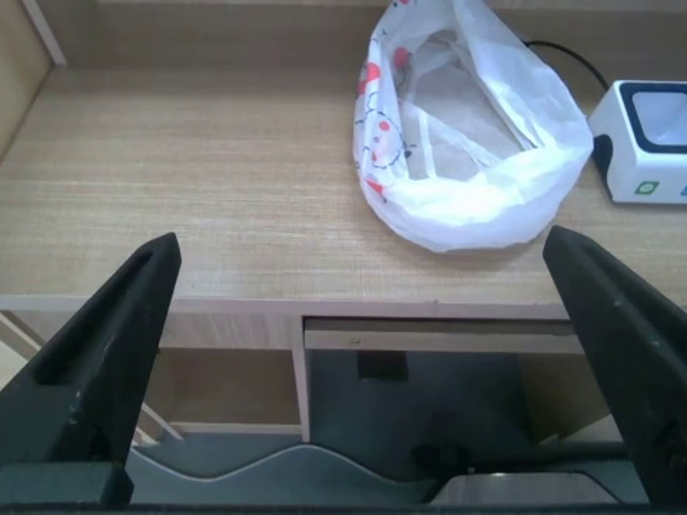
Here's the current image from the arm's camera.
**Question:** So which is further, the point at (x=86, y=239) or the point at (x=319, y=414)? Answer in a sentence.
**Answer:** Ranking the point at (x=86, y=239) and the point at (x=319, y=414) by depth, the farther comes out as the point at (x=319, y=414).

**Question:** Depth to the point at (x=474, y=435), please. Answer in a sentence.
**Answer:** The range from the camera to the point at (x=474, y=435) is 105.5 cm.

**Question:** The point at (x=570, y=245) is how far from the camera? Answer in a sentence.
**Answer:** The photo places the point at (x=570, y=245) at a depth of 12.3 cm.

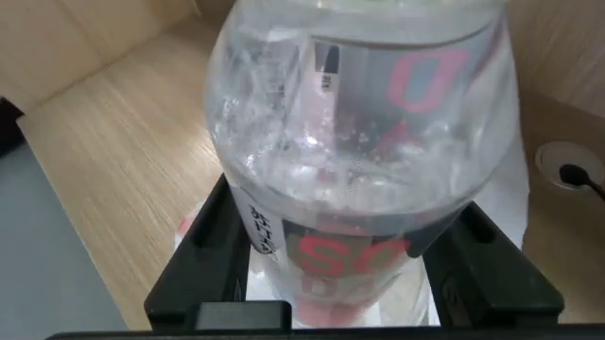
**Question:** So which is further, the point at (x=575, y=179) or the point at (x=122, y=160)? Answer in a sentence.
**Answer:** Ranking the point at (x=575, y=179) and the point at (x=122, y=160) by depth, the farther comes out as the point at (x=122, y=160).

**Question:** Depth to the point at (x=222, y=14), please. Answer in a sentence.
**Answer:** The range from the camera to the point at (x=222, y=14) is 55.1 cm.

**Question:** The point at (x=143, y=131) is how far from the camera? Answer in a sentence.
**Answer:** The photo places the point at (x=143, y=131) at a depth of 40.3 cm.

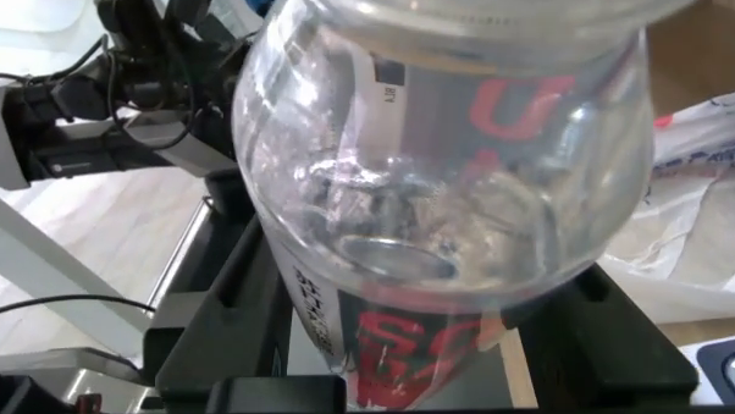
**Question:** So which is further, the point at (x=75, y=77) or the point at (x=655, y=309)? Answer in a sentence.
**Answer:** Ranking the point at (x=75, y=77) and the point at (x=655, y=309) by depth, the farther comes out as the point at (x=75, y=77).

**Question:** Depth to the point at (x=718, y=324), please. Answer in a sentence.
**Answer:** The range from the camera to the point at (x=718, y=324) is 31.5 cm.

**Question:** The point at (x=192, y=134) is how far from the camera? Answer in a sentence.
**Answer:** The photo places the point at (x=192, y=134) at a depth of 46.4 cm.

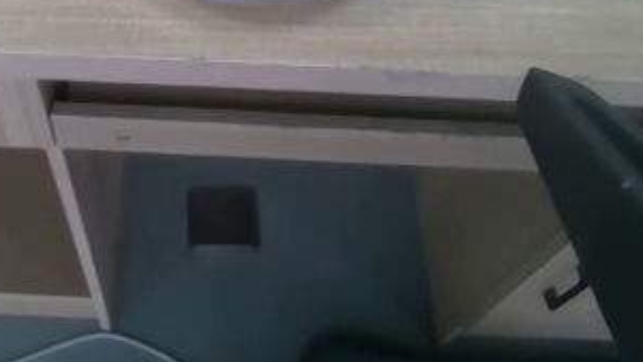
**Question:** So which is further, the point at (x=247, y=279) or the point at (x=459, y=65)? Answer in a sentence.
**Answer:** Ranking the point at (x=247, y=279) and the point at (x=459, y=65) by depth, the farther comes out as the point at (x=247, y=279).

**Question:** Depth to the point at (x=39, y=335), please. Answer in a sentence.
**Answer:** The range from the camera to the point at (x=39, y=335) is 103.5 cm.

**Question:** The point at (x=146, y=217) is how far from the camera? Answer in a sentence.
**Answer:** The photo places the point at (x=146, y=217) at a depth of 115.9 cm.

